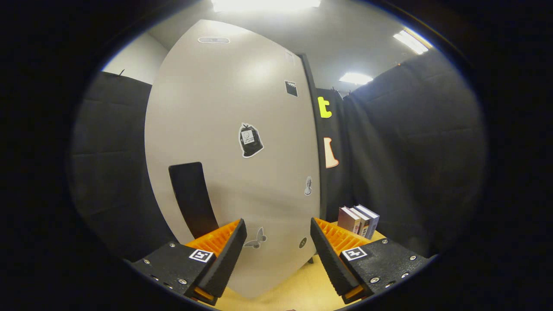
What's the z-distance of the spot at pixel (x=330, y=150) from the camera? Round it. 121 cm
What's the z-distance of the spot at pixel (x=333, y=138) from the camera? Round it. 123 cm
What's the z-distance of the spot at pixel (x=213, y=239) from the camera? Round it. 9 cm
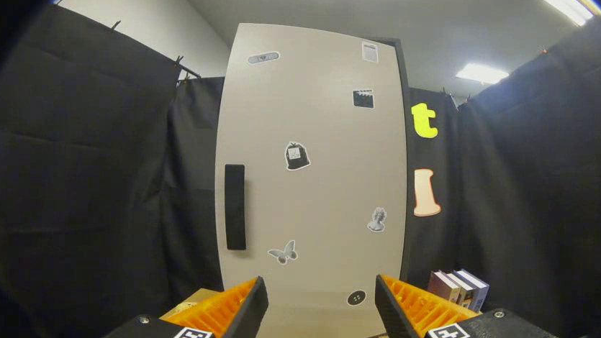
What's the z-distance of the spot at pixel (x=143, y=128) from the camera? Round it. 89 cm
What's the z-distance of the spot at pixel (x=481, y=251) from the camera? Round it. 85 cm
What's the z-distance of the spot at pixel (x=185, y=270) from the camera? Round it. 92 cm
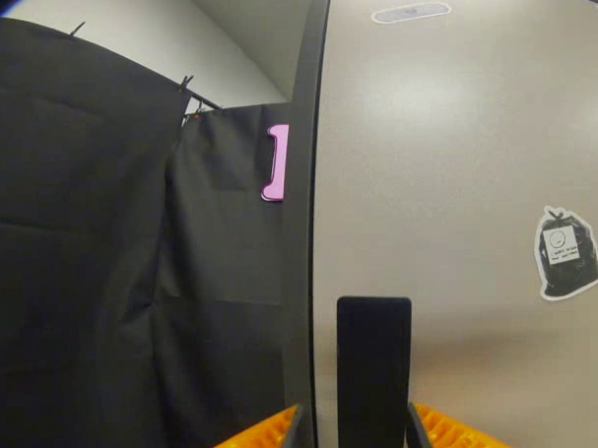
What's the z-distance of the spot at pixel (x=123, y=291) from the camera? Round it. 83 cm
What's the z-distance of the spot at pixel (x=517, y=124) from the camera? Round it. 14 cm
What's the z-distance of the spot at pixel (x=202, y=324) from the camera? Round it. 88 cm
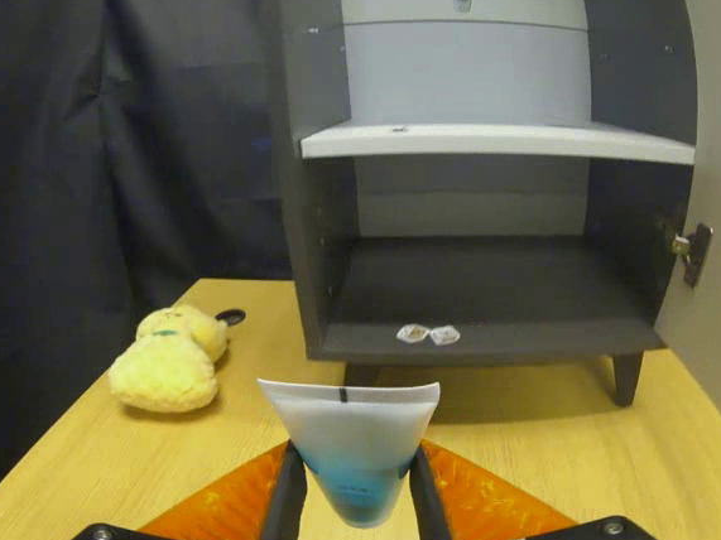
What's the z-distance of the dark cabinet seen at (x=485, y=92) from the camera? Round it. 48 cm
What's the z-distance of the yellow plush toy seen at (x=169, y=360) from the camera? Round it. 40 cm
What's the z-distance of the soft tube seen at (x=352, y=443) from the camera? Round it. 11 cm
